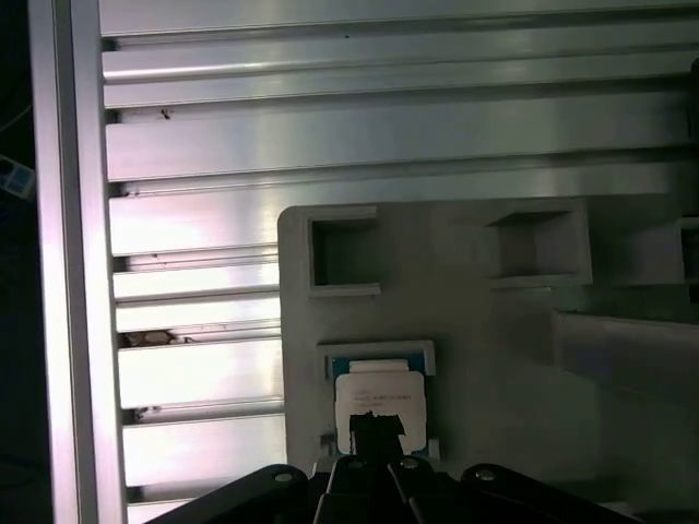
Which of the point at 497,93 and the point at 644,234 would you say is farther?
the point at 497,93

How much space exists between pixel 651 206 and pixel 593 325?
8.9 centimetres

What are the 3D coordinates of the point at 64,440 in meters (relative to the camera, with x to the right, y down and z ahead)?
(-0.147, 0.090, 0.221)

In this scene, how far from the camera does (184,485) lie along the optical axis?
22.3 cm

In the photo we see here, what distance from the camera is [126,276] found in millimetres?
227

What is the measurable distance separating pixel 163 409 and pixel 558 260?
213 millimetres

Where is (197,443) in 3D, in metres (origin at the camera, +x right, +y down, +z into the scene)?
(-0.079, 0.092, 0.224)

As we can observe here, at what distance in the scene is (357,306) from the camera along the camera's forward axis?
8.76 inches

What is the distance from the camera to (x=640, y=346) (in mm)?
163

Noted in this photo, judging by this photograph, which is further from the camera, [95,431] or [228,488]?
[95,431]

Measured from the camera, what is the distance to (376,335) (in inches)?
8.74

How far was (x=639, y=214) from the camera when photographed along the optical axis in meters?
0.231

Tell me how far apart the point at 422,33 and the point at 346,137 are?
0.073 metres

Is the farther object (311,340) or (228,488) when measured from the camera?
(311,340)

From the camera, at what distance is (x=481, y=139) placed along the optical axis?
235 millimetres

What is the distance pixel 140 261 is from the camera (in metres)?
0.229

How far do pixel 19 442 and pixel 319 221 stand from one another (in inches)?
46.46

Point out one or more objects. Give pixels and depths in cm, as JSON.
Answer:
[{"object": "grey tray", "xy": [469, 326], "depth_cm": 22.4}]
